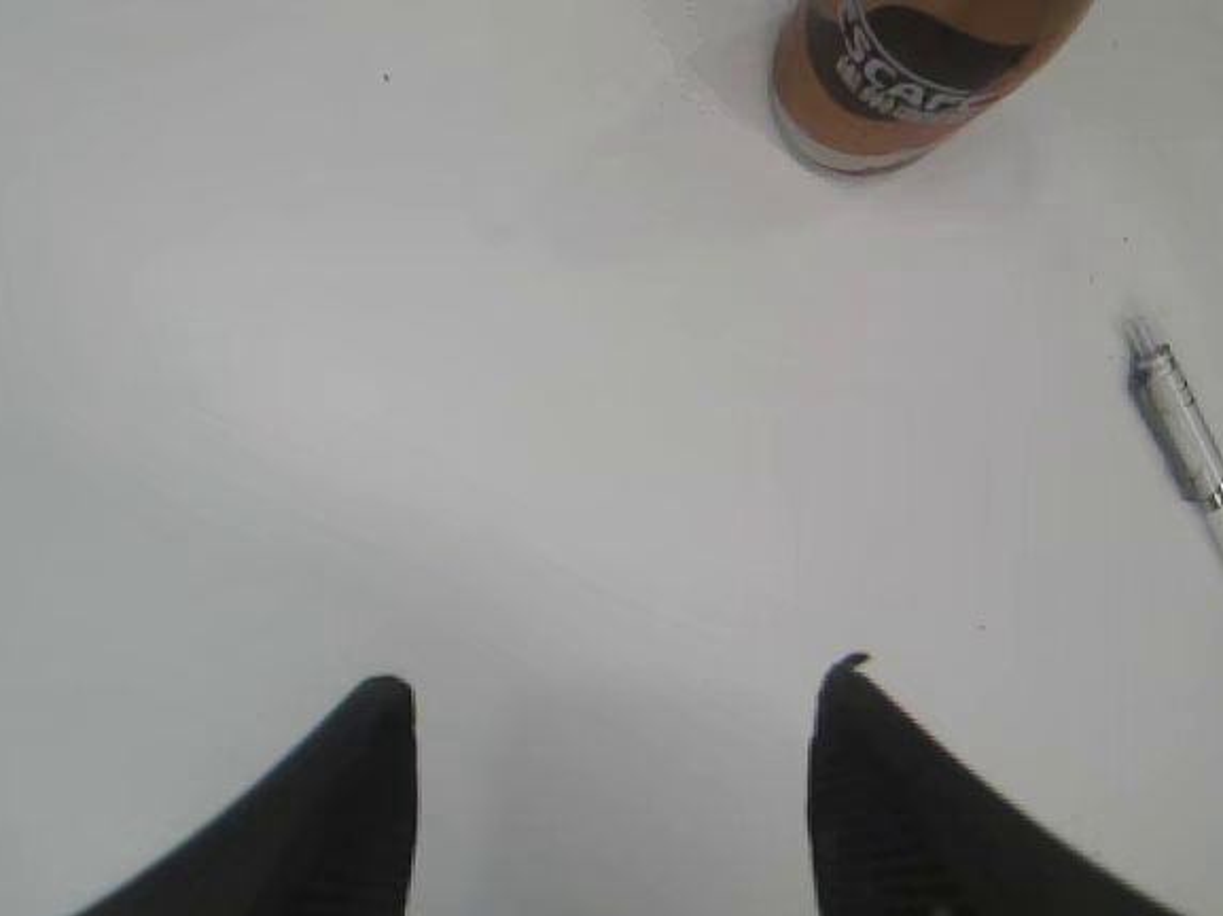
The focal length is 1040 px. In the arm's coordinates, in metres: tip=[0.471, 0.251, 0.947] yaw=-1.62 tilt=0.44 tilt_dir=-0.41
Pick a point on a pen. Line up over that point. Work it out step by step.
Pen: at (1162, 393)
Where the gripper would land: (502, 607)
Error right in the image ≈ 0.202 m
Error up in the image ≈ 0.066 m
Image right, in the arm's axes = (cos(yaw), sin(yaw)) = (cos(-1.62), sin(-1.62)) = (-0.049, -0.999)
Image up, in the arm's axes = (-sin(yaw), cos(yaw)) = (0.999, -0.049)
Move = error right × image right + error up × image up = 0.202 × (-0.049, -0.999) + 0.066 × (0.999, -0.049) = (0.056, -0.205) m
New position = tip + move = (0.471, 0.251) + (0.056, -0.205) = (0.527, 0.046) m
Distance to move = √(0.056² + (-0.205)²) = 0.213 m
Lined up before moving (within 0.02 m)? 0.213 ≥ 0.02, so no
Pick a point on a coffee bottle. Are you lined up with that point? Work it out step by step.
Coffee bottle: at (876, 79)
Where the gripper would land: (502, 607)
Error right in the image ≈ 0.086 m
Error up in the image ≈ 0.135 m
Image right, in the arm's axes = (cos(yaw), sin(yaw)) = (cos(-1.62), sin(-1.62)) = (-0.049, -0.999)
Image up, in the arm's axes = (-sin(yaw), cos(yaw)) = (0.999, -0.049)
Move = error right × image right + error up × image up = 0.086 × (-0.049, -0.999) + 0.135 × (0.999, -0.049) = (0.131, -0.093) m
New position = tip + move = (0.471, 0.251) + (0.131, -0.093) = (0.602, 0.158) m
Distance to move = √(0.131² + (-0.093)²) = 0.161 m
Lined up (within 0.02 m)? 0.161 ≥ 0.02, so no
